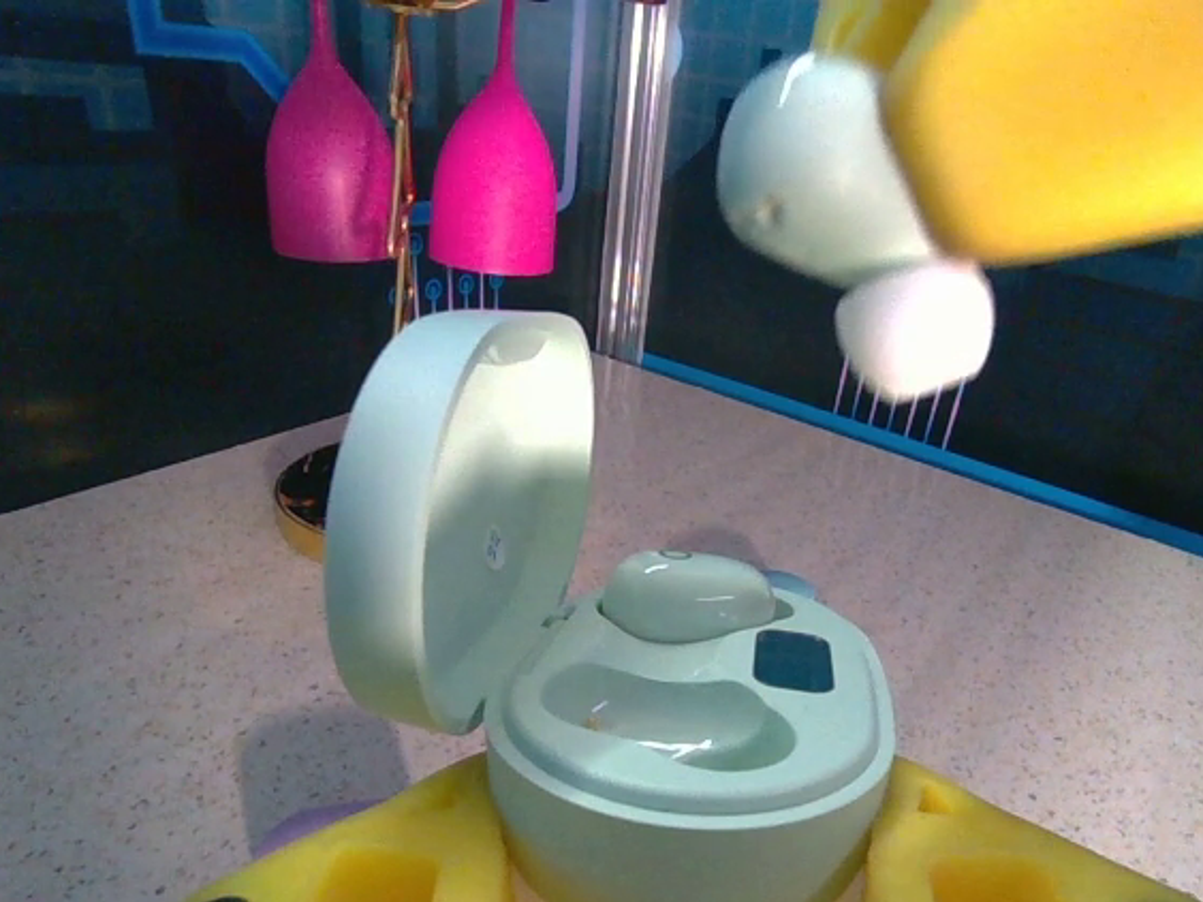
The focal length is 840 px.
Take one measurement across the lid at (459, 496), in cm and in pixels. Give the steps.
Physical size: about 3.7 cm
Opposite edges: (414, 724), (496, 313)
Size in the image = sqrt((496 - 414)^2 + (724 - 313)^2) = 419 px
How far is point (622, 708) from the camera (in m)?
0.07
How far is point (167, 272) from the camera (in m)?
0.51
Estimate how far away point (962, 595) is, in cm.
52.7
